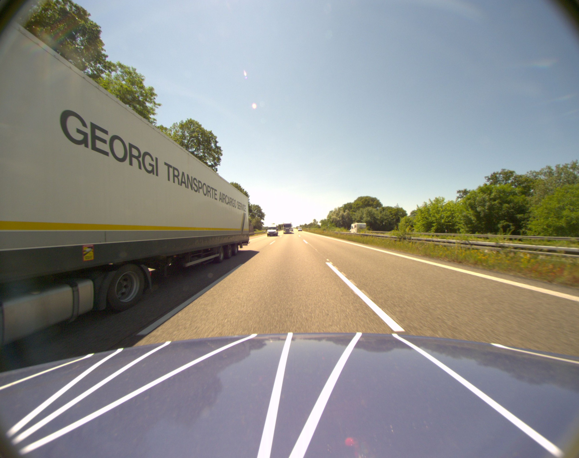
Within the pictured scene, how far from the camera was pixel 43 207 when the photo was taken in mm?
2673

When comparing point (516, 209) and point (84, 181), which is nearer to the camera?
point (84, 181)

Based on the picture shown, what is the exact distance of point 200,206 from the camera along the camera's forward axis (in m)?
7.30

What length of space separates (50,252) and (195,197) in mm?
4419

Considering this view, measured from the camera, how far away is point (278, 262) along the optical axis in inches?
392

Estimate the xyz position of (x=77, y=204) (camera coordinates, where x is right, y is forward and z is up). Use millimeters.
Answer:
(-3254, 3102, 401)

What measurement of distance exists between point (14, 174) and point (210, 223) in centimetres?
573

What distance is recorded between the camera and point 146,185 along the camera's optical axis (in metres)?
4.60

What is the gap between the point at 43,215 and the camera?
2667 mm

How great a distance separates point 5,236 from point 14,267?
369mm

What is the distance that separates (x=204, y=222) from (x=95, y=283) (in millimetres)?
4130

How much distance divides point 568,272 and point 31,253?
36.3 feet

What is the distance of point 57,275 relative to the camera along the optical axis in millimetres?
2799

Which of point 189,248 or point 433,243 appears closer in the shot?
point 189,248

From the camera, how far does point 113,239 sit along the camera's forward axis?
3.69 meters

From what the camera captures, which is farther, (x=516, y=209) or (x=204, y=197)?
(x=516, y=209)

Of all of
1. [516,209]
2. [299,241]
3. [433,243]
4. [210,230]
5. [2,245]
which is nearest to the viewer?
[2,245]

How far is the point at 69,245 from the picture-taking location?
2.96 metres

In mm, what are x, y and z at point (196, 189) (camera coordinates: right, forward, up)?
(-3236, 6996, 1420)

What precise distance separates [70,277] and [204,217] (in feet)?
15.7

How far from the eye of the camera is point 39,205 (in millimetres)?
2643

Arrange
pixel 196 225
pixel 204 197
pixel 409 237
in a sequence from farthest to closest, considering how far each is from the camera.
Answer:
pixel 409 237 → pixel 204 197 → pixel 196 225

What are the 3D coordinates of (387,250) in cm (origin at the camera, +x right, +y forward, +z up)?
(651, 1366, -127)
